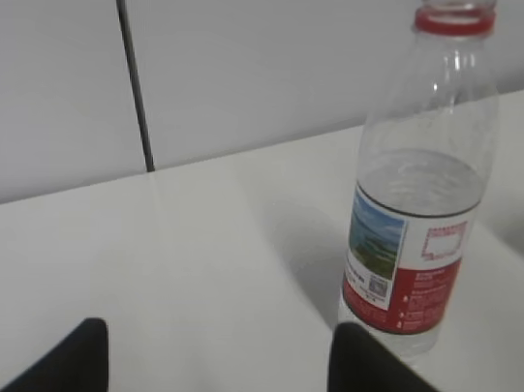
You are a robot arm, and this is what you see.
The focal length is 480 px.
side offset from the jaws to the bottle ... right by 0.09 metres
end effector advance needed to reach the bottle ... 0.11 metres
